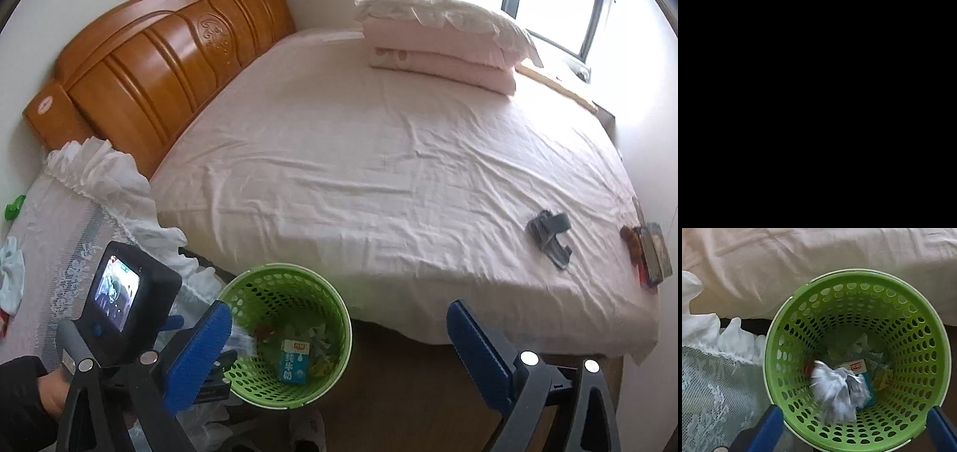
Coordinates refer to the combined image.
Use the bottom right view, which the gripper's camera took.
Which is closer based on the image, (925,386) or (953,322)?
(925,386)

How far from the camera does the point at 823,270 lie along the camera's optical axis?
34.5cm

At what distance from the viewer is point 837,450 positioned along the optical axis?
0.260 metres

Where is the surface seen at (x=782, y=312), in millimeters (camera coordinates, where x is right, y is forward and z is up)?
(-52, 298, 39)

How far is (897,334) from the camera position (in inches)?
16.19

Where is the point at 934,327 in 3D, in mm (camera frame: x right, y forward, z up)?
(165, 277, 20)

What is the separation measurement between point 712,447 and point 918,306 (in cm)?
33.0

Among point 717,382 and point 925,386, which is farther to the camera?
point 925,386

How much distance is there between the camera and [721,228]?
37.3 cm

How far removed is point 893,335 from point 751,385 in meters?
0.300

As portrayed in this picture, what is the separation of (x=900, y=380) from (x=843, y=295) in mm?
226

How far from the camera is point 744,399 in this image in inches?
10.72

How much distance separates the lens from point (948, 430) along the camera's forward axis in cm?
7.9

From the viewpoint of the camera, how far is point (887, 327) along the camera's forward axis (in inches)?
17.11

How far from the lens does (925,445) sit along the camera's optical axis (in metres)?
0.727

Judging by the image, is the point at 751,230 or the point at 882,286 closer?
the point at 882,286

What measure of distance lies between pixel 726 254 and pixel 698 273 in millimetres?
69
